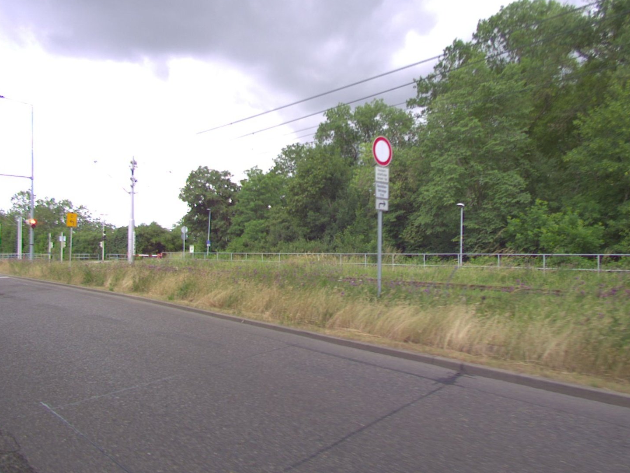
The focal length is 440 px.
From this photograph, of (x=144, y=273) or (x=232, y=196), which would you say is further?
(x=232, y=196)

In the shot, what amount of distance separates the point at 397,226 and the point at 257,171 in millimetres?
26050

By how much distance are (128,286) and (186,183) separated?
130 ft

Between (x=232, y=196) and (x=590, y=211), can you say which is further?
(x=232, y=196)

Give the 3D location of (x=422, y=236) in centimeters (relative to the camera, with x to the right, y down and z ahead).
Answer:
(721, 3, 2906)

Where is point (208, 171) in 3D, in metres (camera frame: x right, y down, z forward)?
(-12.57, -7.43, 51.56)

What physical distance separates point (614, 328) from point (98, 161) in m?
30.5

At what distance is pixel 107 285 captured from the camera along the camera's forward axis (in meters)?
15.4

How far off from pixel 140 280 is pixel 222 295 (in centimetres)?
450

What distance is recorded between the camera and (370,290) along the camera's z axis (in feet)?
28.0

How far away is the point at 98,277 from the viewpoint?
637 inches

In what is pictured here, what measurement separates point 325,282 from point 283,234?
31.9 meters

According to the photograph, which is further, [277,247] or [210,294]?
[277,247]

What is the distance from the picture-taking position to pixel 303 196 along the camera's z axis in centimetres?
3882

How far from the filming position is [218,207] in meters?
48.7

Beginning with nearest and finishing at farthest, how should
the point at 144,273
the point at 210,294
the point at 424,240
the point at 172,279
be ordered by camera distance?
the point at 210,294 < the point at 172,279 < the point at 144,273 < the point at 424,240

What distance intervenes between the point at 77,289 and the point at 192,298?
6666 millimetres

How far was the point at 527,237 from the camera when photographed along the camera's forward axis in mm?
23558

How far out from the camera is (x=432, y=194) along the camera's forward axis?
25.2 meters

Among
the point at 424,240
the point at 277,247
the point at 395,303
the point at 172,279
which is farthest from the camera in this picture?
the point at 277,247

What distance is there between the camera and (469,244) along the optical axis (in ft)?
87.4

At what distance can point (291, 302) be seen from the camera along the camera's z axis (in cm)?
848

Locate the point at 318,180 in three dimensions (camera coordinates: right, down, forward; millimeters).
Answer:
(330, -4762, 38560)
